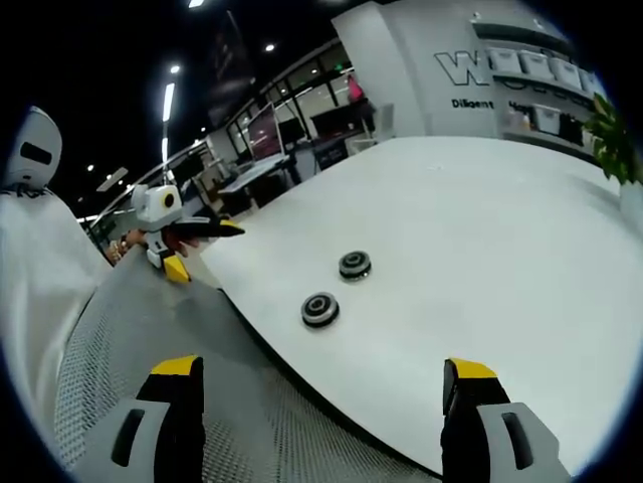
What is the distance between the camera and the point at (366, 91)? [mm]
Roughly 1933 mm.
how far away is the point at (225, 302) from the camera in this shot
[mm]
Depth: 341 mm.
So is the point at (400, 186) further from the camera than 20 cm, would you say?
yes
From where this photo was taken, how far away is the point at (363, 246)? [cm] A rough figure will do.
33 cm, roughly.
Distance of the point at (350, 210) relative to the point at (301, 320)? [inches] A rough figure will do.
That's roughly 11 in.
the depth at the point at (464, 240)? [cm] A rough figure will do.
Around 26 cm.
